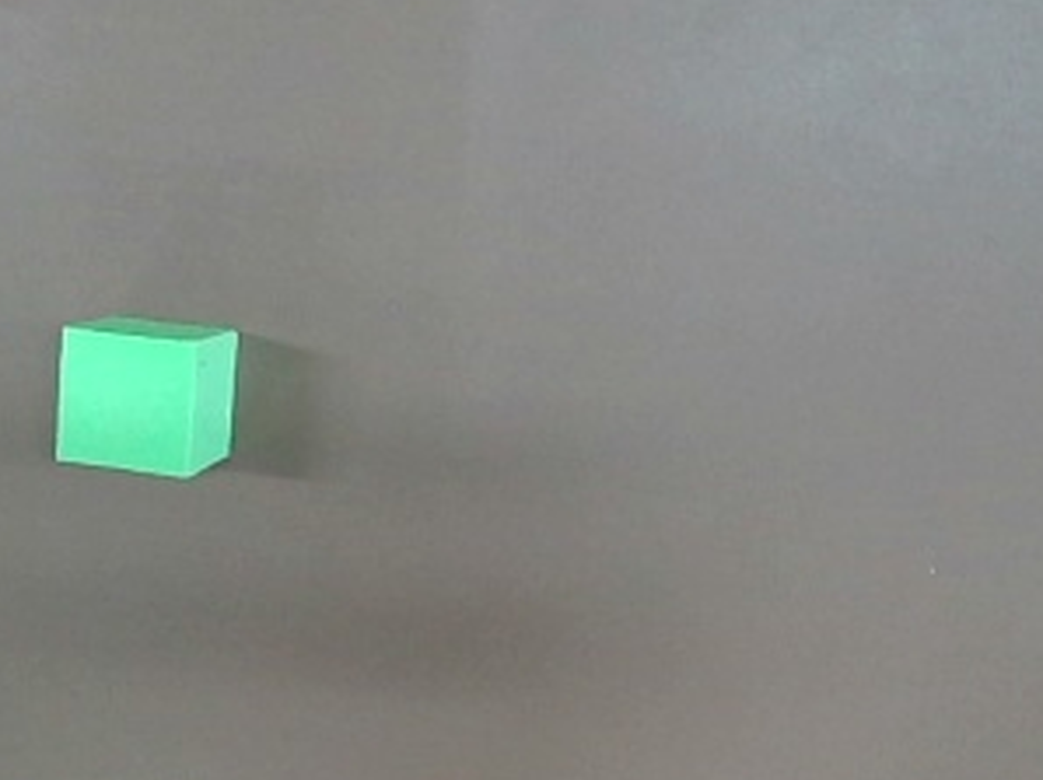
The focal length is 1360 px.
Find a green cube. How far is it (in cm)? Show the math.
Location: (145, 383)
Opposite edges: (61, 391), (232, 403)
Span in pixels = √((232 - 61)² + (403 - 391)²) = 171 px
Actual span ≈ 7.4 cm
Distance = focal length × actual span / span in pixels = 1360 × 7.4 / 171 = 58.9 cm
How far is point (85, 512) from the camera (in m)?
0.664
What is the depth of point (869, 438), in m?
0.650
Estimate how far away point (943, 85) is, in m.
0.622
